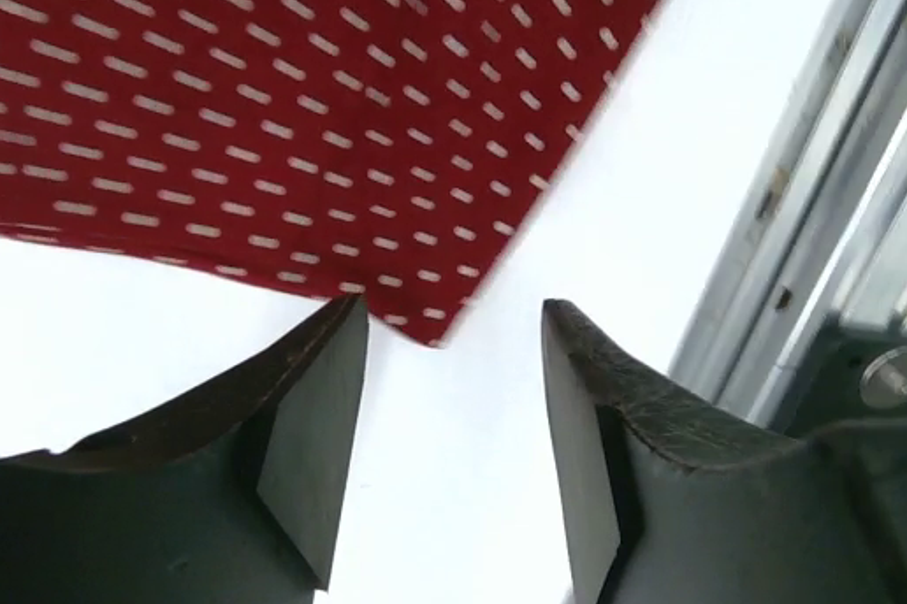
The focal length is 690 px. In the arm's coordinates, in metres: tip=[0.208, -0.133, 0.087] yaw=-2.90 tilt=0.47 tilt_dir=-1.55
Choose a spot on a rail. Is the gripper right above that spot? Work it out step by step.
Rail: pixel (869, 155)
Going straight down, the gripper lands at: (431, 176)
Error right in the picture ~ 0.156 m
Error up in the picture ~ 0.000 m
Picture right, in the arm's axes = (cos(yaw), sin(yaw)) = (cos(-2.90), sin(-2.90)) = (-0.971, -0.239)
Picture up, in the arm's axes = (-sin(yaw), cos(yaw)) = (0.239, -0.971)
Move = error right * picture right + error up * picture up = 0.156 * (-0.971, -0.239) + 0.000 * (0.239, -0.971) = (-0.151, -0.037) m
New position = tip + move = (0.208, -0.133) + (-0.151, -0.037) = (0.057, -0.170) m
Length of the move = sqrt((-0.151)**2 + (-0.037)**2) = 0.155 m
Lined up (within 0.02 m)? 0.155 >= 0.02, so no
